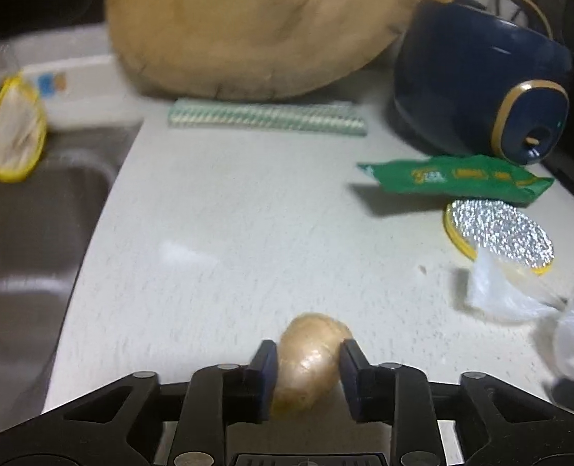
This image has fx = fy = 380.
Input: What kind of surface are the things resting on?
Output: A white countertop beside a sink.
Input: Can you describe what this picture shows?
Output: A black gripper is positioned around a small tan, roundish object on a white counter, with a green wrapper, a scrubbing sponge, a dark blue appliance and a sink edge nearby.
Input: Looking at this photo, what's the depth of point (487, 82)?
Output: Somewhere near 32.3 centimetres.
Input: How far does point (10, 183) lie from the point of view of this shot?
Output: 38.4 centimetres, roughly.
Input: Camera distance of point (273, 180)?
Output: About 33.9 centimetres from the camera.
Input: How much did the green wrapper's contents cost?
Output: Can't tell from the photo.
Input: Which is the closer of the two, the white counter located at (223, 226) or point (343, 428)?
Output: The nearer one is point (343, 428).
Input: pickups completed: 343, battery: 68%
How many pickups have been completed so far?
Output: So far, 343 pickups have been completed.
